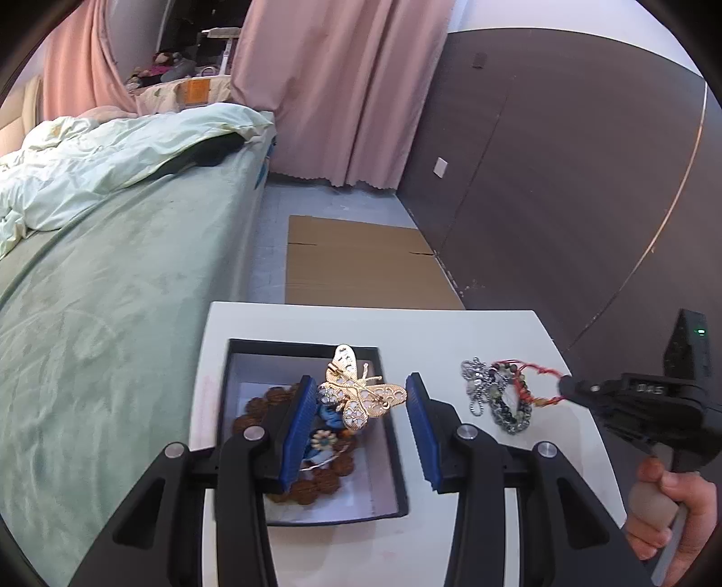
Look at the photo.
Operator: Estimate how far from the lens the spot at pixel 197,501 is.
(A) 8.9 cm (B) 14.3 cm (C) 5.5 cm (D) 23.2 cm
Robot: C
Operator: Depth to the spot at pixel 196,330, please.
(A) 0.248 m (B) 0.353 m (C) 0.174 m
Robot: A
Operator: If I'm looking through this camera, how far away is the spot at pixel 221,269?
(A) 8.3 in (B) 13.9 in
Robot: B
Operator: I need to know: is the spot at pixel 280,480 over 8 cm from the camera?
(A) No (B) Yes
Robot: A
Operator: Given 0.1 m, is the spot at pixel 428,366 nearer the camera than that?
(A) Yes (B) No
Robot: B
